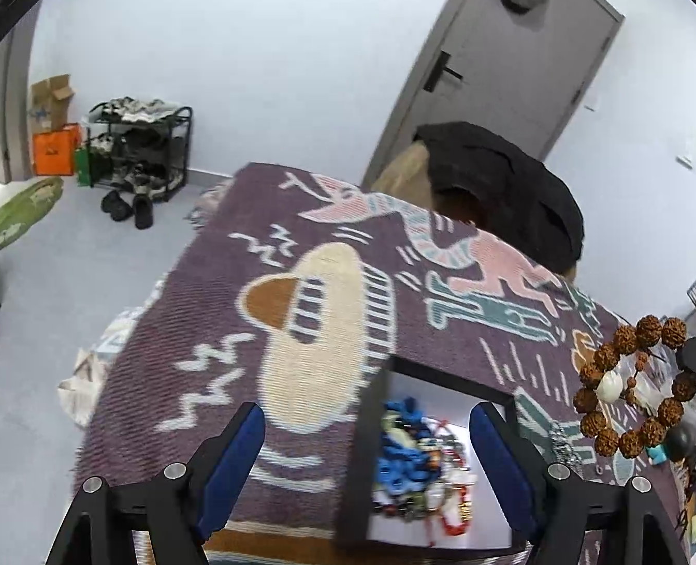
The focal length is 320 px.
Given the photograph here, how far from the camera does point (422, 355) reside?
283mm

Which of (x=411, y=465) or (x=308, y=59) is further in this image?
(x=308, y=59)

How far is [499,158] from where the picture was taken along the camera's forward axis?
61.3cm

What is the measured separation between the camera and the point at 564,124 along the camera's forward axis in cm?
133.1

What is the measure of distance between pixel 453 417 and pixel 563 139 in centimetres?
182.3

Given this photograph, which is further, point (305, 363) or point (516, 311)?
point (516, 311)

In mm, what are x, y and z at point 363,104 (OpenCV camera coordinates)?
(67, -902, 1426)

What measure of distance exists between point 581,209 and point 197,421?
1.603 metres

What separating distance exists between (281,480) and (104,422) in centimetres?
11.8

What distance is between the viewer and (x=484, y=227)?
0.664 metres

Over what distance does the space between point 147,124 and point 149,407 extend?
166.7 centimetres

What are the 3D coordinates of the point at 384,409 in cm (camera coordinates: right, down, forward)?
(2.0, 6.9, 16.4)

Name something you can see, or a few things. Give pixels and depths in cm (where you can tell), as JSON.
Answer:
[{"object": "patterned purple cloth", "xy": [311, 280], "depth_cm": 30.8}, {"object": "brown seed-bead bracelet", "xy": [632, 384]}, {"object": "black-rimmed jewelry box", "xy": [362, 478], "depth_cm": 14.7}]

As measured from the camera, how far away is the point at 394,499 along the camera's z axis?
16.3 cm

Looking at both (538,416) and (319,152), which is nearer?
(538,416)

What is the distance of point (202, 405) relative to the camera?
0.184m

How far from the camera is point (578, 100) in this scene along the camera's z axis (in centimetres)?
121.3

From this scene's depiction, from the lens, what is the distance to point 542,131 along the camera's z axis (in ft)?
4.584
